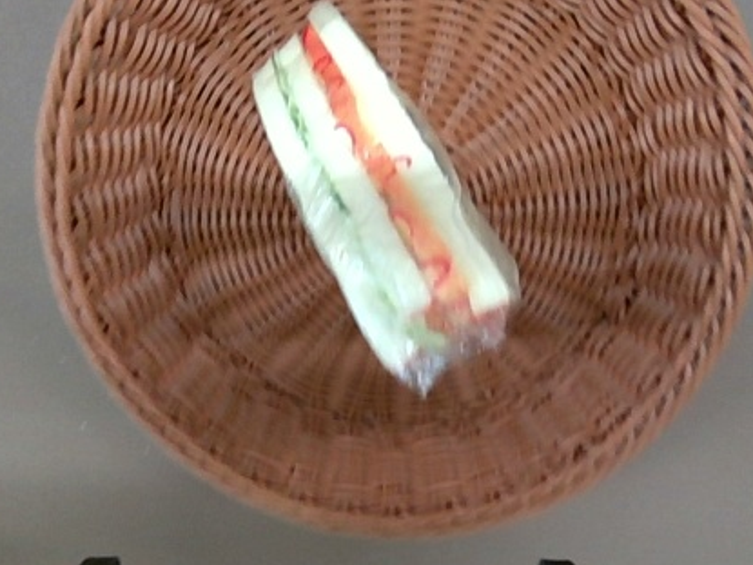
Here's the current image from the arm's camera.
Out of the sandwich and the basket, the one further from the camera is the basket.
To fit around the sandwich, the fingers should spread 0.053 m.
